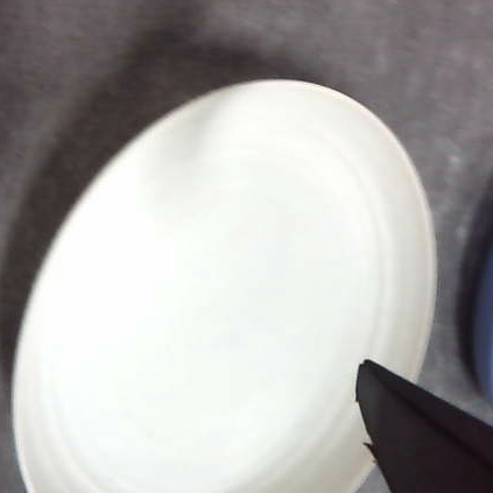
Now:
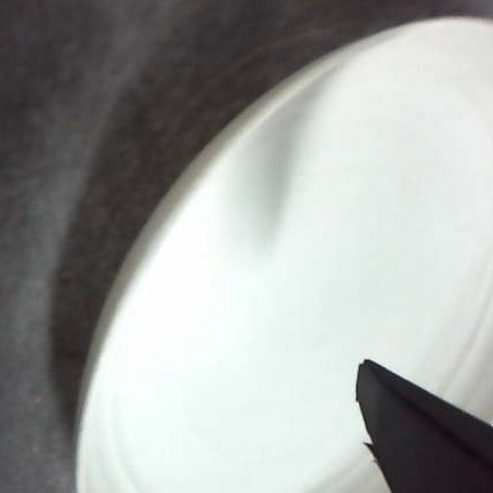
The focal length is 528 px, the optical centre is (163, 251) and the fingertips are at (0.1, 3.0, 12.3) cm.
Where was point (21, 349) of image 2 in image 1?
out of view
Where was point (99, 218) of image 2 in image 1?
[30, 236]
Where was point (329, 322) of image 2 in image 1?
[235, 322]
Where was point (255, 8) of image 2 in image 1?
[136, 83]
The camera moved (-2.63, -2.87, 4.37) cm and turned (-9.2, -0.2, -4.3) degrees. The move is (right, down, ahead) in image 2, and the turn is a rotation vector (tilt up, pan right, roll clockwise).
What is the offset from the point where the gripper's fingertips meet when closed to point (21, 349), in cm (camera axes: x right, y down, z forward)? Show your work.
In image 1: out of view, so can't triangulate
Depth ~ 13.2 cm
Right of the camera = (x - centre x) * depth / focal length = (21 - 163) * 13.2 / 528 = -3.5 cm
Down from the camera = (y - centre y) * depth / focal length = (349 - 251) * 13.2 / 528 = 2.4 cm
Offset = (right, down, depth) - fingertips = (-3.5, 2.4, 13.2) - (0.1, 3.0, 12.3) = (-3.6, -0.6, 0.9) cm
Would the fingertips close on that exact spot? maybe
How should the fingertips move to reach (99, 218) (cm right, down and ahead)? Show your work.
In image 1: (30, 236)
Lens distortion: small
Without the rotation = (30, 236) rotated by (9.2, 0.2, 4.3) degrees = (34, 140)
Shift in y = 140 - 218 = -78 px
Pixels from centre = 140 - 251 = -111 px
Depth = (focal length * move down - pixels from centre * move ahead) / shift = (528 * (-2.87) - (-111) * 4.37) / (-78) = (-1515.36 - (-485.07)) / (-78) = -1030.29 / (-78) = 13.2 cm
Right of the camera = (x - centre x) * depth / focal length = (99 - 163) * 13.2 / 528 = -1.6 cm
Down from the camera = (y - centre y) * depth / focal length = (218 - 251) * 13.2 / 528 = -0.8 cm
Offset = (right, down, depth) - fingertips = (-1.6, -0.8, 13.2) - (0.1, 3.0, 12.3) = (-1.7, -3.8, 0.9) cm
Would the fingertips close on that exact spot? no
